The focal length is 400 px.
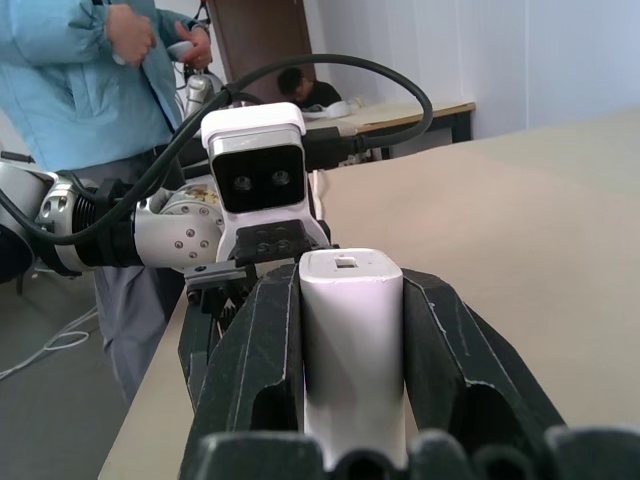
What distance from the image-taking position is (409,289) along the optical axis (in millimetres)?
82

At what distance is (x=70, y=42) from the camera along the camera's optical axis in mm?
715

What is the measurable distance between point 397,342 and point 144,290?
2.786 feet

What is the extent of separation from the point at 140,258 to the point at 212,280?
13.1cm

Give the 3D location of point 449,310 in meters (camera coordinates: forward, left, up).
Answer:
(0.070, -0.024, -0.013)

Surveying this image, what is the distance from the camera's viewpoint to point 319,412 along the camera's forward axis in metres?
0.087

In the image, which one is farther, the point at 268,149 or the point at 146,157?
the point at 146,157

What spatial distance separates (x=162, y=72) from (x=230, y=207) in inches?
33.89

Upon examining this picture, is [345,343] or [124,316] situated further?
[124,316]

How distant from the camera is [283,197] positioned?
0.618 feet

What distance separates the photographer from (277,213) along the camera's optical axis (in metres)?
0.193

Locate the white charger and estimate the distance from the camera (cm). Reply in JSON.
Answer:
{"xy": [351, 339], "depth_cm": 8.1}

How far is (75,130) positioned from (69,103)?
5.6 cm

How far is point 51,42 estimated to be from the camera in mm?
710

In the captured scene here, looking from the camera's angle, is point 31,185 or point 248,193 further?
point 31,185

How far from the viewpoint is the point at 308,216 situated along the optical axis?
0.196m

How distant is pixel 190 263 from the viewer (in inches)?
10.89

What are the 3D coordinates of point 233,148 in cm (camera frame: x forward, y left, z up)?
(16.5, 3.4, 3.8)
